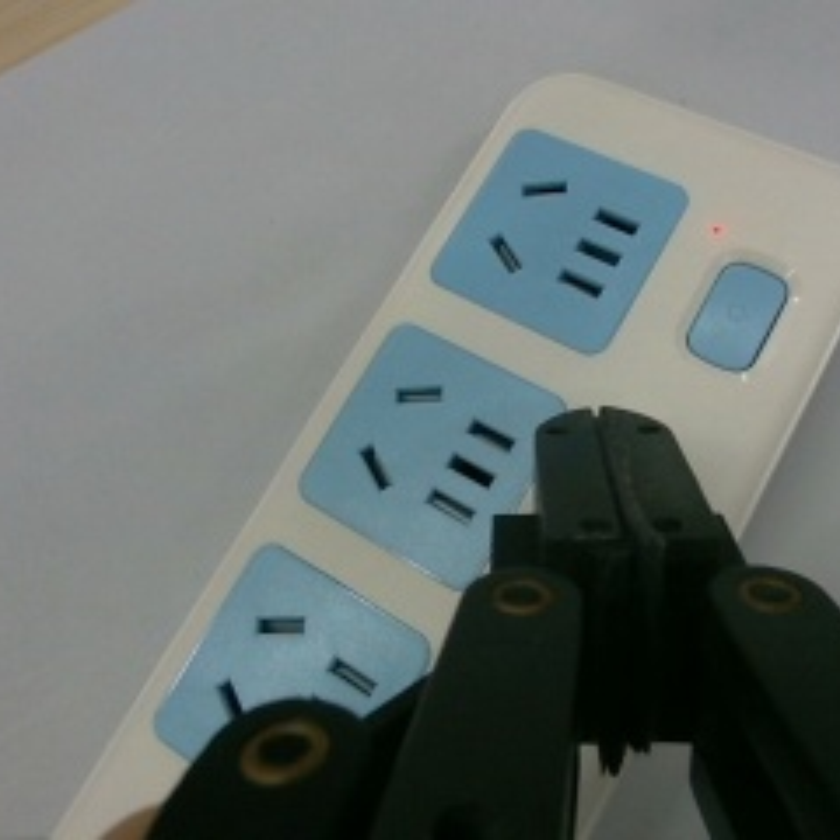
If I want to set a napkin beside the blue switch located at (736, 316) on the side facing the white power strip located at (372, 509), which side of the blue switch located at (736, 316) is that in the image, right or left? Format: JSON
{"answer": "left"}

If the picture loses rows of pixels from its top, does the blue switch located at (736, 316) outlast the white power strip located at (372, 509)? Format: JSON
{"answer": "no"}

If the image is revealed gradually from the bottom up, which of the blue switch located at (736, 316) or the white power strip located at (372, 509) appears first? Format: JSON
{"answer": "the white power strip"}

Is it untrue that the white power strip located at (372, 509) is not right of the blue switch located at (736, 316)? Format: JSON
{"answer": "no"}

